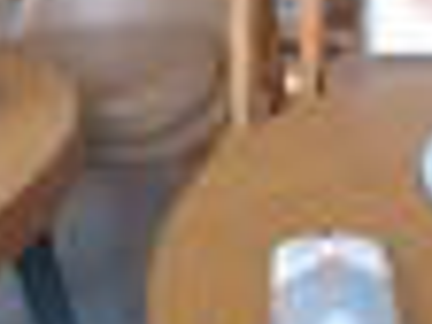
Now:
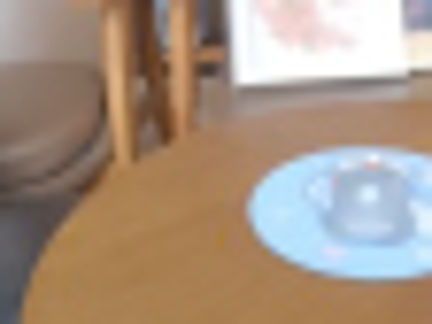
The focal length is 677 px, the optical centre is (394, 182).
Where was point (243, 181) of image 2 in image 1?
[409, 139]
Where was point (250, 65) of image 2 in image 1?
[387, 33]
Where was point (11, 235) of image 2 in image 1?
[109, 201]
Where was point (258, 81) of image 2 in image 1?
[395, 49]
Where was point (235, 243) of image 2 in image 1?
[411, 204]
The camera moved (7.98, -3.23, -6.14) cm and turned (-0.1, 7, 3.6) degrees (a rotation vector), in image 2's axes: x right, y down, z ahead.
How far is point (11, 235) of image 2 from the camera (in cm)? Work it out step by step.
In image 1: (109, 201)
Lens distortion: too large to triangulate
Estimated depth ≈ 139.6 cm
